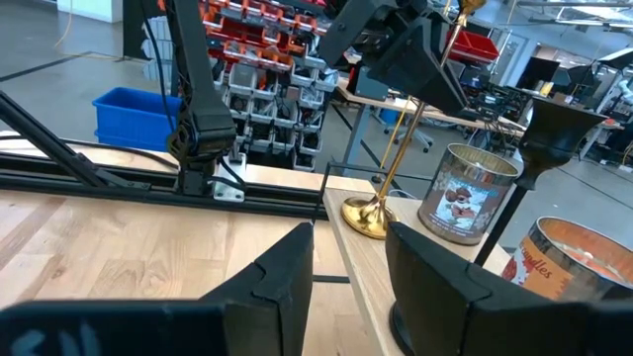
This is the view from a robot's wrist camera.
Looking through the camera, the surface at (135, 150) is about 63.0 cm away.
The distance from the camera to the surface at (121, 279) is 37.3 cm.
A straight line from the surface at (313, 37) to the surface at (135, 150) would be 160.4 cm long.
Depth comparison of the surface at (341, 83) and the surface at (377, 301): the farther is the surface at (341, 83).
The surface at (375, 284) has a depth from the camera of 25.6 cm.
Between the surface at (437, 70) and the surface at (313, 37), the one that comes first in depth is the surface at (437, 70).
